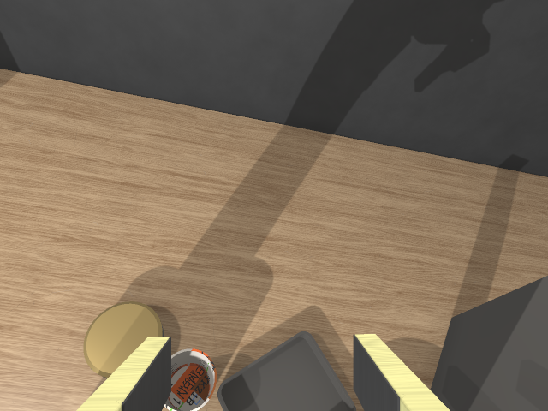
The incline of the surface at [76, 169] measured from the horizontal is 0 deg.
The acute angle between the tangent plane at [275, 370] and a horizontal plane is 0 deg.
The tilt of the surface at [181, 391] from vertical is 90 deg.
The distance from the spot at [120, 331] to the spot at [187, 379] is 0.100 metres.
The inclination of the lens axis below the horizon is 54 deg.
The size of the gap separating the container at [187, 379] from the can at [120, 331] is 0.023 metres.
